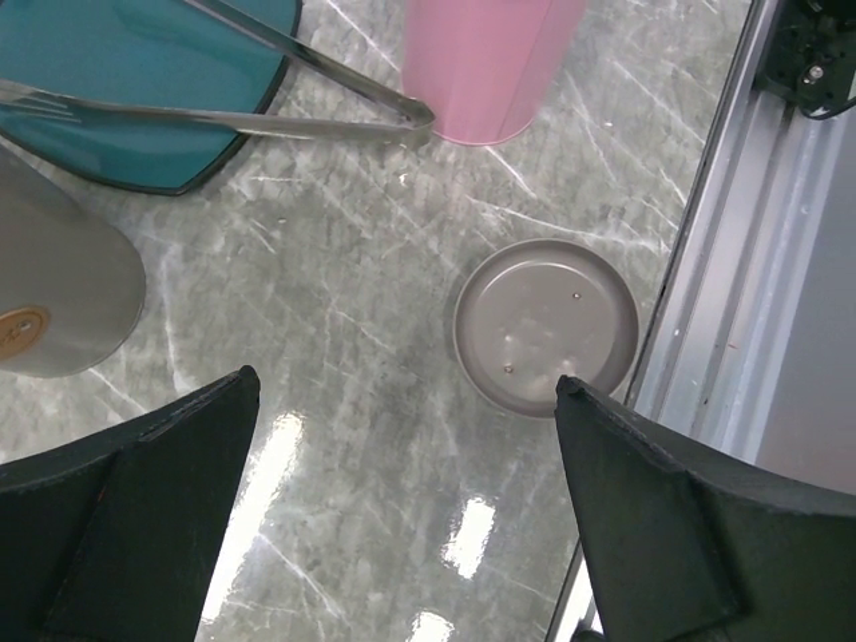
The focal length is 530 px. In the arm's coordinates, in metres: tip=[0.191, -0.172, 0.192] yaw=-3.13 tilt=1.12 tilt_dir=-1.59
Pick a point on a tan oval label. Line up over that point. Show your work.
Tan oval label: at (24, 324)
Where the gripper would land: (397, 421)
Error right in the picture ≈ -0.173 m
Error up in the picture ≈ 0.035 m
Picture right, in the arm's axes = (cos(yaw), sin(yaw)) = (cos(-3.13), sin(-3.13)) = (-1.000, -0.012)
Picture up, in the arm's axes = (-sin(yaw), cos(yaw)) = (0.012, -1.000)
Move = error right · picture right + error up · picture up = -0.173 · (-1.000, -0.012) + 0.035 · (0.012, -1.000) = (0.173, -0.033) m
Target = tip + move = (0.191, -0.172) + (0.173, -0.033) = (0.364, -0.205) m
Length of the move = √(0.173² + (-0.033)²) = 0.176 m
Lined up to begin with (within 0.02 m)? 0.176 ≥ 0.02, so no
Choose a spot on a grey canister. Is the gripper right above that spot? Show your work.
Grey canister: at (72, 277)
Where the gripper would land: (397, 421)
Error right in the picture ≈ -0.162 m
Error up in the picture ≈ 0.062 m
Picture right, in the arm's axes = (cos(yaw), sin(yaw)) = (cos(-3.13), sin(-3.13)) = (-1.000, -0.012)
Picture up, in the arm's axes = (-sin(yaw), cos(yaw)) = (0.012, -1.000)
Move = error right · picture right + error up · picture up = -0.162 · (-1.000, -0.012) + 0.062 · (0.012, -1.000) = (0.163, -0.060) m
Target = tip + move = (0.191, -0.172) + (0.163, -0.060) = (0.354, -0.232) m
Length of the move = √(0.163² + (-0.060)²) = 0.174 m
Lined up (within 0.02 m)? 0.174 ≥ 0.02, so no
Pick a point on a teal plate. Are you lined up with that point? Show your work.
Teal plate: at (135, 52)
Where the gripper would land: (397, 421)
Error right in the picture ≈ -0.182 m
Error up in the picture ≈ 0.238 m
Picture right, in the arm's axes = (cos(yaw), sin(yaw)) = (cos(-3.13), sin(-3.13)) = (-1.000, -0.012)
Picture up, in the arm's axes = (-sin(yaw), cos(yaw)) = (0.012, -1.000)
Move = error right · picture right + error up · picture up = -0.182 · (-1.000, -0.012) + 0.238 · (0.012, -1.000) = (0.185, -0.236) m
Target = tip + move = (0.191, -0.172) + (0.185, -0.236) = (0.376, -0.408) m
Length of the move = √(0.185² + (-0.236)²) = 0.300 m
Lined up (within 0.02 m)? 0.300 ≥ 0.02, so no
